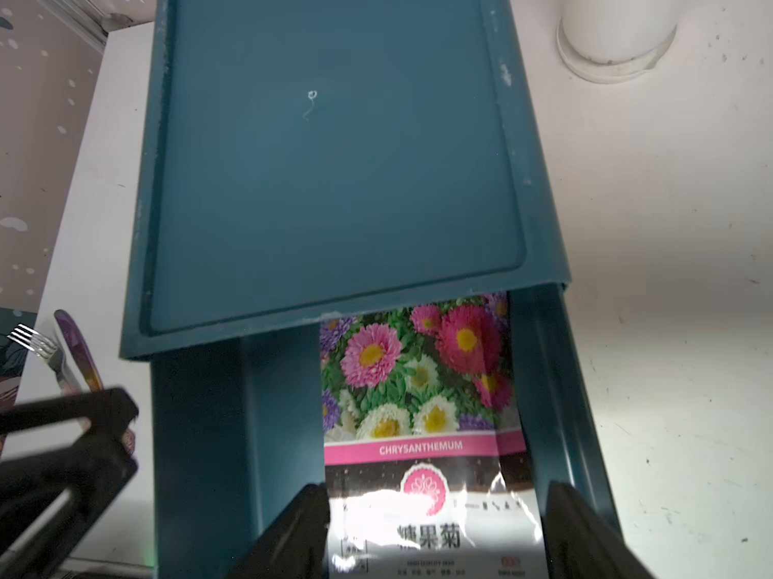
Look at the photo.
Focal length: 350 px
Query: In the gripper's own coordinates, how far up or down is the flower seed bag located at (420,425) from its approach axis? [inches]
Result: 1.7 in down.
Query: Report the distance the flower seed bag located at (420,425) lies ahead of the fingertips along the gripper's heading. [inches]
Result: Roughly 2.7 in.
